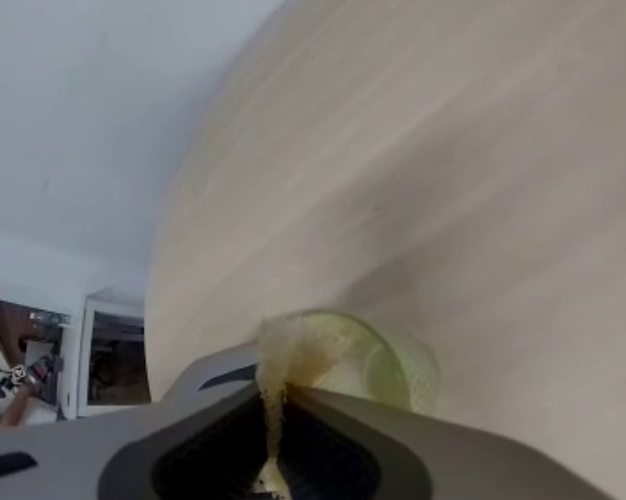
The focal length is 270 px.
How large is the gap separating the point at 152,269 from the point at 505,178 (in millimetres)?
599

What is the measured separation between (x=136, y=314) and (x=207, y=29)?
1327 millimetres

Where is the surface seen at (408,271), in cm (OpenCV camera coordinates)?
(7.2, 1.6, 19.9)

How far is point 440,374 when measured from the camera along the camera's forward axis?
0.541 ft

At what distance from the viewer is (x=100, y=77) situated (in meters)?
0.45

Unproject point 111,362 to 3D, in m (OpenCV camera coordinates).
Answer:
(-2.045, 1.190, 2.196)

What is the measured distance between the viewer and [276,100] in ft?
1.25

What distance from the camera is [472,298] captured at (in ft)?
0.55

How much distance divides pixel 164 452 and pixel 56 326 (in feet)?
5.92

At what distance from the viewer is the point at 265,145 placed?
0.36 meters

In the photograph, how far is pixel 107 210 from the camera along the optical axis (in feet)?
2.67

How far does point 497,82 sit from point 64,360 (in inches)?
72.79

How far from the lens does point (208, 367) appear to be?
0.17 m

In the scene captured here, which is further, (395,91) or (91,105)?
(91,105)

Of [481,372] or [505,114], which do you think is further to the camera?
[505,114]

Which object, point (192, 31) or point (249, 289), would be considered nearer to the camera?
point (249, 289)

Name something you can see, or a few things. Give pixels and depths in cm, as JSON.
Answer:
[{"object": "yellowish sponge", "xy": [283, 353], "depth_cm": 10.5}]

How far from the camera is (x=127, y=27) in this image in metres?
0.38
